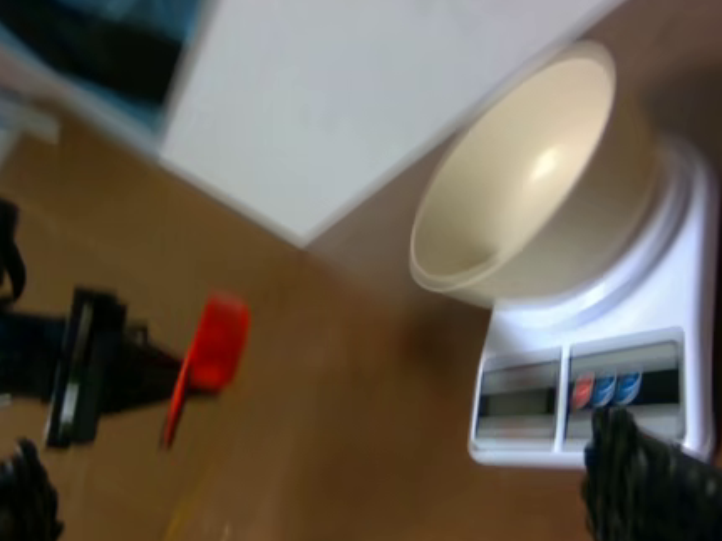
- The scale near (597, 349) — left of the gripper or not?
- No
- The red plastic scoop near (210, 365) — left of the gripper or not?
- Yes
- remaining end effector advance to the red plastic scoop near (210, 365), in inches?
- 8.8 in from the fingertips.
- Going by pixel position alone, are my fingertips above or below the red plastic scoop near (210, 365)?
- The fingertips appear below the red plastic scoop near (210, 365) in the picture.
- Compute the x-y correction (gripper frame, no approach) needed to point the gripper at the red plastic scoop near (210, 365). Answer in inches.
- Move 2.4 in left and 4.8 in down.
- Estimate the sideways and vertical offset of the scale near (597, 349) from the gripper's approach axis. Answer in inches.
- Move the gripper 6.5 in right and 3.5 in down.
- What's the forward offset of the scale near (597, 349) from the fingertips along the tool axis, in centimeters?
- 19.0 cm.
